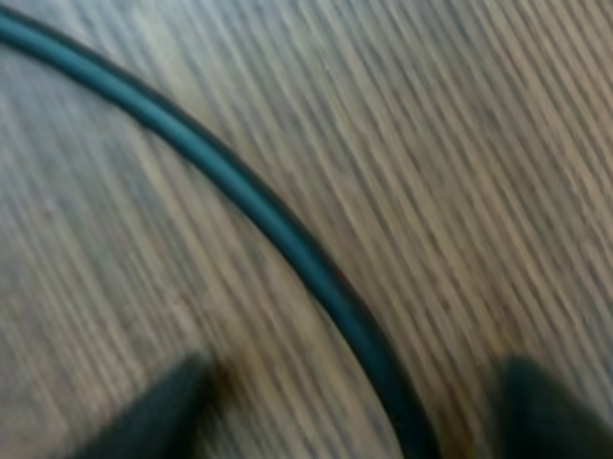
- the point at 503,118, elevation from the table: 0.0 cm.
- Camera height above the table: 9.8 cm.
